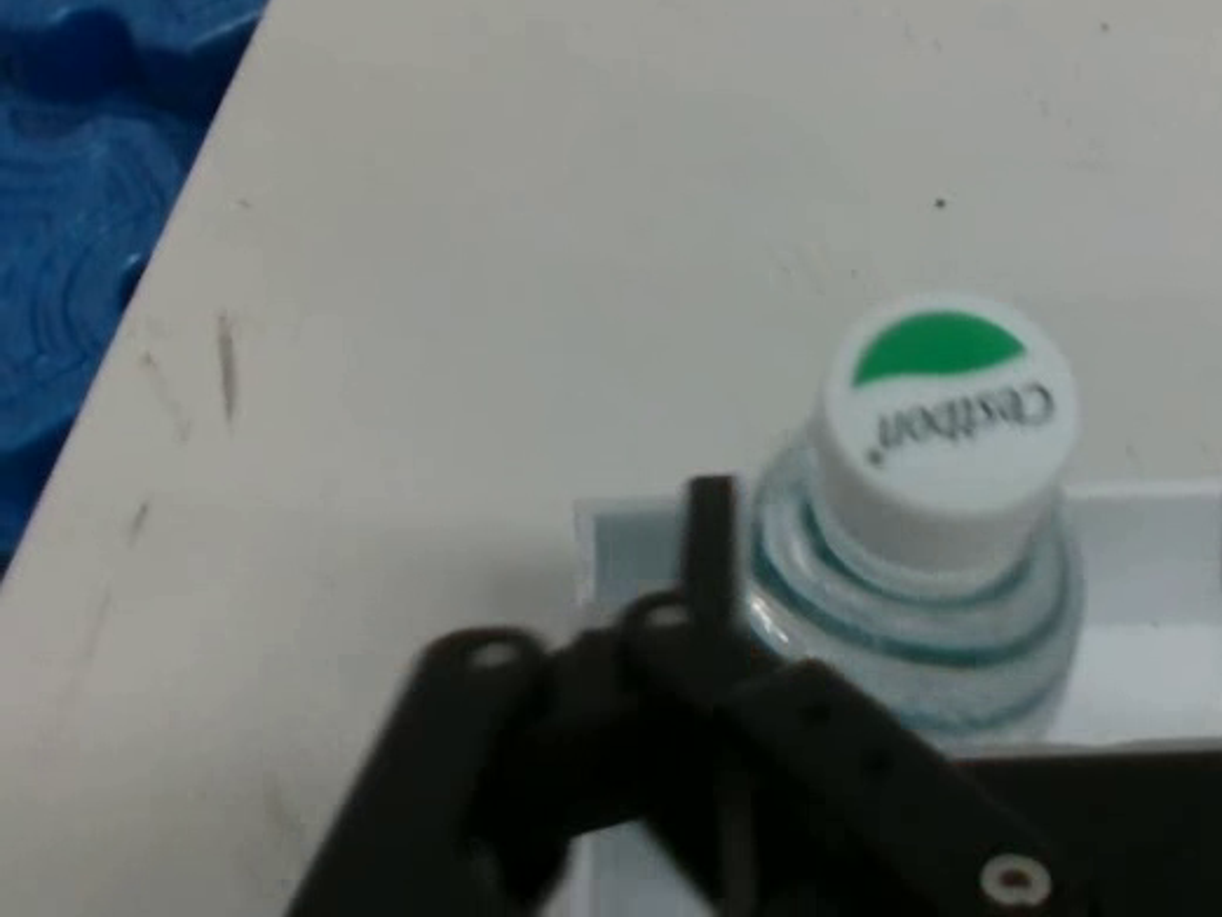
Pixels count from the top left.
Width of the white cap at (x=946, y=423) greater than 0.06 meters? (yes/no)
No
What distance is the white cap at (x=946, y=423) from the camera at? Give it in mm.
Maybe 162 millimeters.
